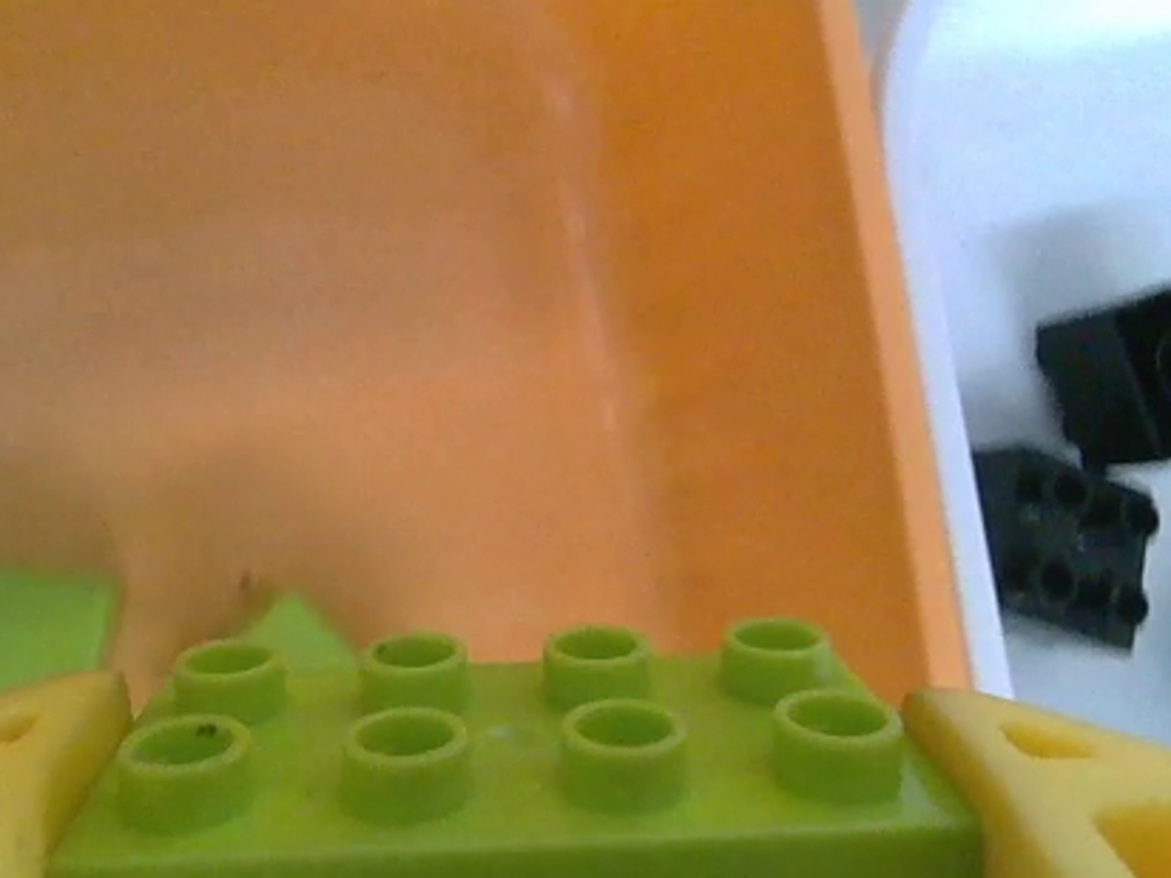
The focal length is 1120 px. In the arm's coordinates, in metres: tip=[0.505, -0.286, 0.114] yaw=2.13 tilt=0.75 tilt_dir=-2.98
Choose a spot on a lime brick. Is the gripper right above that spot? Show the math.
Lime brick: pixel (615, 825)
Spot straight below the gripper: (519, 746)
Gap right in the image ≈ -0.001 m
Gap up in the image ≈ -0.003 m
Image right, in the arm's axes = (cos(yaw), sin(yaw)) = (cos(2.13), sin(2.13)) = (-0.531, 0.848)
Image up, in the arm's axes = (-sin(yaw), cos(yaw)) = (-0.848, -0.531)
Move = gap right · image right + gap up · image up = -0.001 · (-0.531, 0.848) + (-0.003) · (-0.848, -0.531) = (0.003, 0.001) m
New position = tip + move = (0.505, -0.286) + (0.003, 0.001) = (0.508, -0.285) m
Distance to move = √(0.003² + 0.001²) = 0.003 m
Lined up (within 0.02 m)? 0.003 < 0.02, so yes
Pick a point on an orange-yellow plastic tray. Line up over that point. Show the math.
Orange-yellow plastic tray: pixel (248, 117)
Spot straight below the gripper: (519, 746)
Gap right in the image ≈ -0.018 m
Gap up in the image ≈ 0.090 m
Image right, in the arm's axes = (cos(yaw), sin(yaw)) = (cos(2.13), sin(2.13)) = (-0.531, 0.848)
Image up, in the arm's axes = (-sin(yaw), cos(yaw)) = (-0.848, -0.531)
Move = gap right · image right + gap up · image up = -0.018 · (-0.531, 0.848) + 0.090 · (-0.848, -0.531) = (-0.067, -0.063) m
New position = tip + move = (0.505, -0.286) + (-0.067, -0.063) = (0.438, -0.349) m
Distance to move = √((-0.067)² + (-0.063)²) = 0.092 m
Already lined up (within 0.02 m)? 0.092 ≥ 0.02, so no
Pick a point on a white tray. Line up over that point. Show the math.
White tray: pixel (1143, 86)
Spot straight below the gripper: (519, 746)
Gap right in the image ≈ 0.164 m
Gap up in the image ≈ 0.118 m
Image right, in the arm's axes = (cos(yaw), sin(yaw)) = (cos(2.13), sin(2.13)) = (-0.531, 0.848)
Image up, in the arm's axes = (-sin(yaw), cos(yaw)) = (-0.848, -0.531)
Move = gap right · image right + gap up · image up = 0.164 · (-0.531, 0.848) + 0.118 · (-0.848, -0.531) = (-0.187, 0.076) m
New position = tip + move = (0.505, -0.286) + (-0.187, 0.076) = (0.318, -0.210) m
Distance to move = √((-0.187)² + 0.076²) = 0.202 m
Already lined up (within 0.02 m)? 0.202 ≥ 0.02, so no
